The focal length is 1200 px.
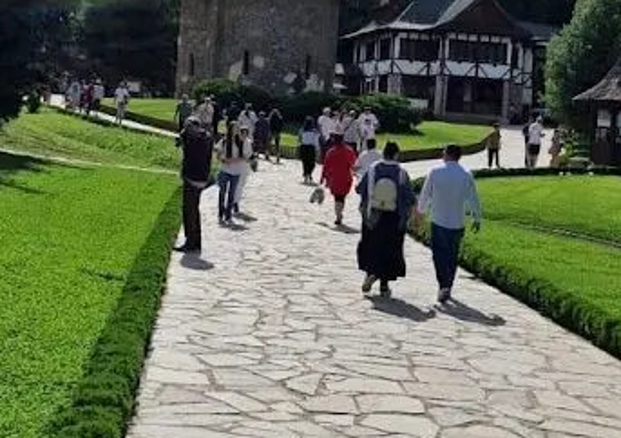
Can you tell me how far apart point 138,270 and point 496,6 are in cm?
5405

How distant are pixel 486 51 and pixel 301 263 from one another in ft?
167

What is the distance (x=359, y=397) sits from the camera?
319 inches

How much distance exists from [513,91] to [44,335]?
58.6 m

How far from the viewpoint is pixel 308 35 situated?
55166 mm

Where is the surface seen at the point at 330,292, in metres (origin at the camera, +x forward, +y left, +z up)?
(12.59, -0.20, -0.75)

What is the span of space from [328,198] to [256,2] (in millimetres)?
31686

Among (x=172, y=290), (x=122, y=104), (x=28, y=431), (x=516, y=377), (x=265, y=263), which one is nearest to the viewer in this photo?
(x=28, y=431)

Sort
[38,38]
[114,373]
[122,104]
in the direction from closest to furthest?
[114,373] < [38,38] < [122,104]

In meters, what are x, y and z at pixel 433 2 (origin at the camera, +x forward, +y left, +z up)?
(65.29, -6.76, 11.87)

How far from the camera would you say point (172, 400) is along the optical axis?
7.59m

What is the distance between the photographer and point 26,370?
744 centimetres

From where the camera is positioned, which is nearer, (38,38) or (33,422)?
(33,422)

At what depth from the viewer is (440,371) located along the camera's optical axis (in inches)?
360

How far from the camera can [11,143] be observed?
3011 cm

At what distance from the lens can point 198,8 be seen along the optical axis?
56.9 m

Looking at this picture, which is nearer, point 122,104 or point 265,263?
point 265,263

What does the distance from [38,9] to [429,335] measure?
53.2ft

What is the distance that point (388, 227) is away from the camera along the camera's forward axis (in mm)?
12538

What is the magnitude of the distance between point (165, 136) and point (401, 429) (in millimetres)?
32509

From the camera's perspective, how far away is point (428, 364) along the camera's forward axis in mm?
9387

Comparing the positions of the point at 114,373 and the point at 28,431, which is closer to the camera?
the point at 28,431

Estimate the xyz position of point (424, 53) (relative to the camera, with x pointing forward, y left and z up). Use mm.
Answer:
(64195, -6132, 8919)
